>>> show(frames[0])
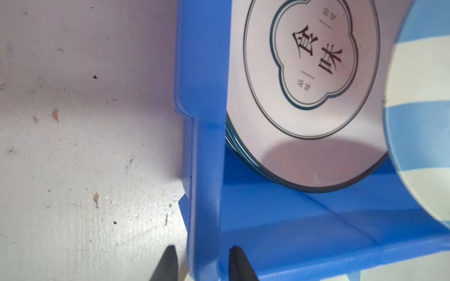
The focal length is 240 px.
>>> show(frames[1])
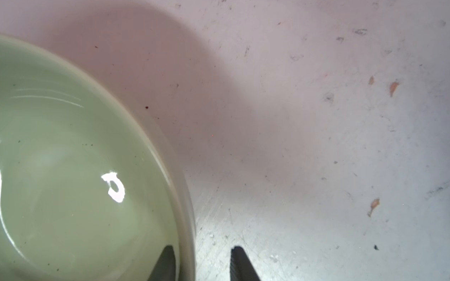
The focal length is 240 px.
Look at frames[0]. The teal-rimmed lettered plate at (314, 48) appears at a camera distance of 18.7 cm.
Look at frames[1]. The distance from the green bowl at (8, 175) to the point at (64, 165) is 2.9 cm.
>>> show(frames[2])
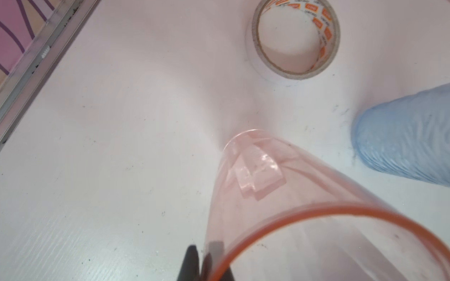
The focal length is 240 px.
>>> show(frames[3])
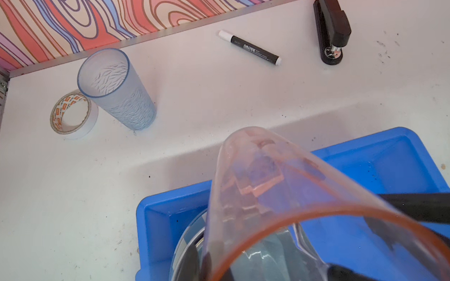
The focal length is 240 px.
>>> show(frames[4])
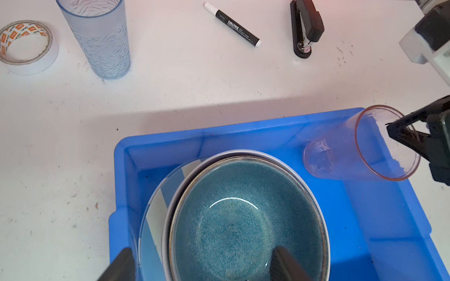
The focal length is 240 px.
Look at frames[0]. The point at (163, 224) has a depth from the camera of 19.7 cm.
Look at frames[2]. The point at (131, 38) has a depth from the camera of 23.4 cm.
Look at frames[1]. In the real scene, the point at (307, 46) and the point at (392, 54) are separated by 4.7 cm, point to point.
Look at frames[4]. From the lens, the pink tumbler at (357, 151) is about 28.7 cm away.
